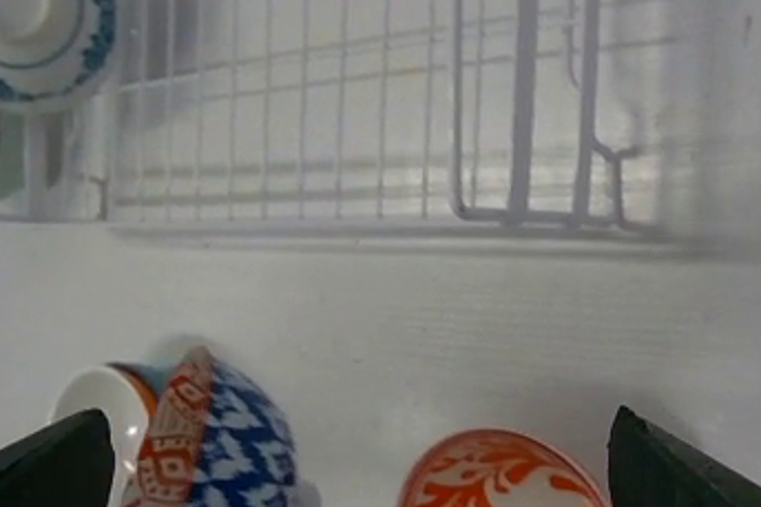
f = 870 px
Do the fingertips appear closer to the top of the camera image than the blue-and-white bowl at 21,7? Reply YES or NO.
NO
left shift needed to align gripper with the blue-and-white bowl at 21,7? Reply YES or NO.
YES
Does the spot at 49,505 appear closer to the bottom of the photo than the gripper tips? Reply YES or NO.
YES
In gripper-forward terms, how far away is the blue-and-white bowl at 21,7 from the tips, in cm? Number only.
36.9
